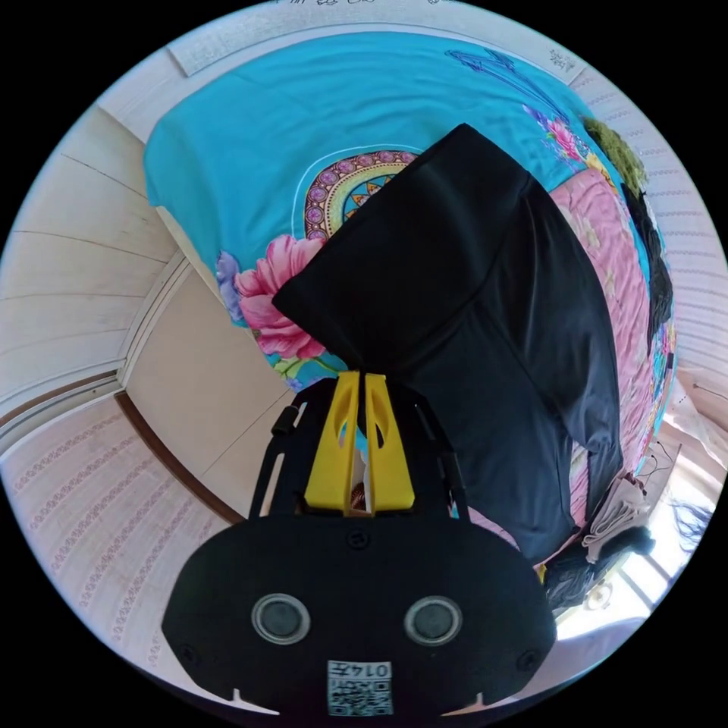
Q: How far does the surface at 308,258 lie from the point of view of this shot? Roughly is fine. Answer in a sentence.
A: I'd say 7 inches.
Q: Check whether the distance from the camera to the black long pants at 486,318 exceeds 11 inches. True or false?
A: False
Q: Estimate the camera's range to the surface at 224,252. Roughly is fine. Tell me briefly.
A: Approximately 6 inches.
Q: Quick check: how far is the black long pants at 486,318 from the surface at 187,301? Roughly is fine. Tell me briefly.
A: Approximately 39 inches.
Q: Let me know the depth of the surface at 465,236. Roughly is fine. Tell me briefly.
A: Maybe 7 inches.
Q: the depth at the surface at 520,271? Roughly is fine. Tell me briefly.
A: Roughly 7 inches.
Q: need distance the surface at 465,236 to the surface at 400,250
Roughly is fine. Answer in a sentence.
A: That's roughly 3 inches.
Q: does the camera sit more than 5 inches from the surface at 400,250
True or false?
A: True
